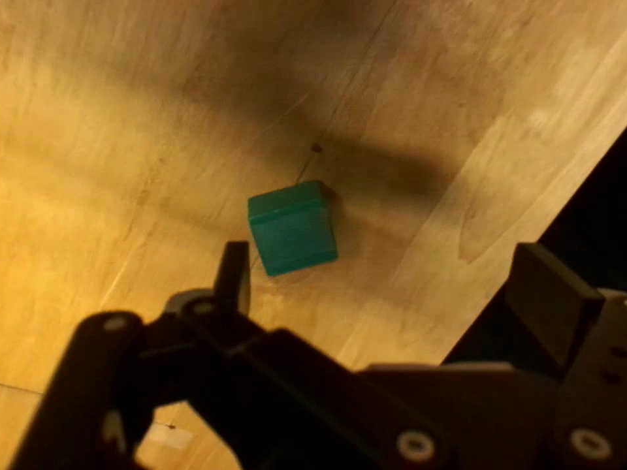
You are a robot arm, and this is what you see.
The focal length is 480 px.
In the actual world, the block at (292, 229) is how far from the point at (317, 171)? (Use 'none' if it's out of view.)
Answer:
Around 43 mm.
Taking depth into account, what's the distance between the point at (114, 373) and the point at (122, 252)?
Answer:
About 211 mm, straight-line.
